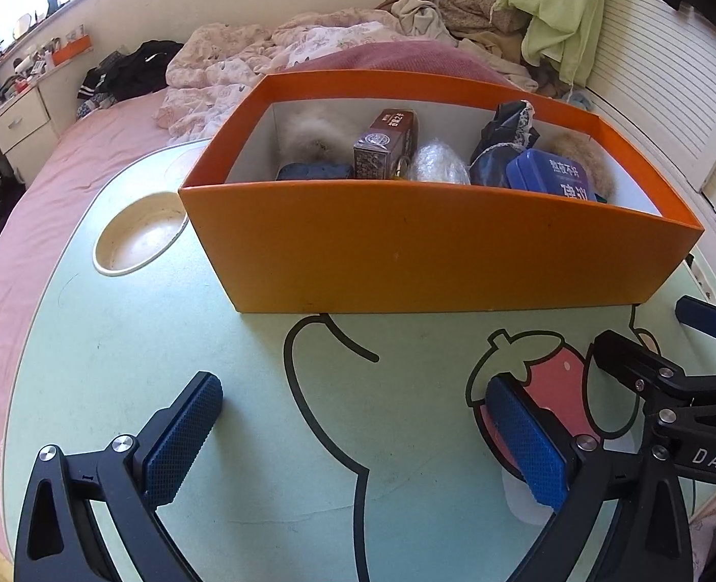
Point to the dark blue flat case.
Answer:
(315,170)

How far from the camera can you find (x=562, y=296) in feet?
0.41

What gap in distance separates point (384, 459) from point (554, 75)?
1087mm

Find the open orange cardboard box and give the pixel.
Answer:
[436,256]

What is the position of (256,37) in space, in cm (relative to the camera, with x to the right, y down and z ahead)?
(-29.4, -74.0, 65.2)

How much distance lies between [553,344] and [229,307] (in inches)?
5.69

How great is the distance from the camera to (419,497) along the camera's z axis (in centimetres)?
8.3

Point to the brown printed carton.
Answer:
(386, 145)

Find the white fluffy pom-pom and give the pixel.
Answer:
(311, 131)

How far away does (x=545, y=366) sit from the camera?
0.11 m

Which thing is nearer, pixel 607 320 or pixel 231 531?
pixel 231 531

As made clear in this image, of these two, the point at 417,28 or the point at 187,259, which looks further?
the point at 417,28

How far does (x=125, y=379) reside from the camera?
0.10 metres

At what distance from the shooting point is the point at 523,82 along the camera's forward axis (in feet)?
2.27

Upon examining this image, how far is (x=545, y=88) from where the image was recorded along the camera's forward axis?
0.69 m

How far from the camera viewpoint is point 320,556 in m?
0.07

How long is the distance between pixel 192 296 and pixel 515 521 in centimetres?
15.9

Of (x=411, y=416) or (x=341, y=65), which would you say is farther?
(x=341, y=65)

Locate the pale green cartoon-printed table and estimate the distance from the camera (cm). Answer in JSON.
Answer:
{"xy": [161, 363], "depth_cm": 10.9}

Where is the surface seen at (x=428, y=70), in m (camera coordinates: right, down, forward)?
(0.066, -0.207, 0.234)

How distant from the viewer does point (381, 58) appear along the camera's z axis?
263 millimetres

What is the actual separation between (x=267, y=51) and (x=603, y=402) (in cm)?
91.4
